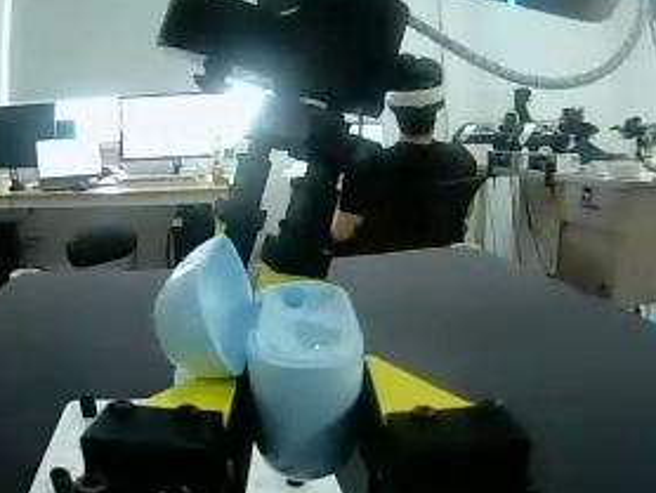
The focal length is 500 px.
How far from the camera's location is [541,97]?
2.797 m

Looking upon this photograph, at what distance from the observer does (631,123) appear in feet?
7.422

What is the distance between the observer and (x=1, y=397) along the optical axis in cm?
29.6

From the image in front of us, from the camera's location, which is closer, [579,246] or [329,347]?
[329,347]

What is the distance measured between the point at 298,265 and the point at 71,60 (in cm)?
268.7

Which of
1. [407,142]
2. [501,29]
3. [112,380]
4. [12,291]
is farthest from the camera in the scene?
[501,29]

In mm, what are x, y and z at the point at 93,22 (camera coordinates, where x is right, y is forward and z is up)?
(-1289, 2294, 1195)

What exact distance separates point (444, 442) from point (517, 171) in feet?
7.300

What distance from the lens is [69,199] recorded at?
1.811m

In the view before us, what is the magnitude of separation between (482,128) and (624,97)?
1432 mm

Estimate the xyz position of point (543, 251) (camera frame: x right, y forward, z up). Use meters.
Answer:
(0.927, 2.001, -0.043)

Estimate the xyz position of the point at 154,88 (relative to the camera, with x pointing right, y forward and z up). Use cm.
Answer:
(-92.3, 242.8, 82.5)

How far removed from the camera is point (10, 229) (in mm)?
2174

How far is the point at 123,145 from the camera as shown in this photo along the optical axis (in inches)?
82.16

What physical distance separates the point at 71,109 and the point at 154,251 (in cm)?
85.4

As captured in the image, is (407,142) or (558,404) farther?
(407,142)

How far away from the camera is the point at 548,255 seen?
6.465ft

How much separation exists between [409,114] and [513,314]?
116.5 cm

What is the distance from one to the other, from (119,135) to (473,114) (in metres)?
1.980

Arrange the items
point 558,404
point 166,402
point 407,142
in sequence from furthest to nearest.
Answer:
point 407,142 > point 558,404 > point 166,402

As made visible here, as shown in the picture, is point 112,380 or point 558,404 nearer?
point 558,404

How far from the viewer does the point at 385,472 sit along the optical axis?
0.083m

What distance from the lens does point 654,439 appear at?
23.2 centimetres
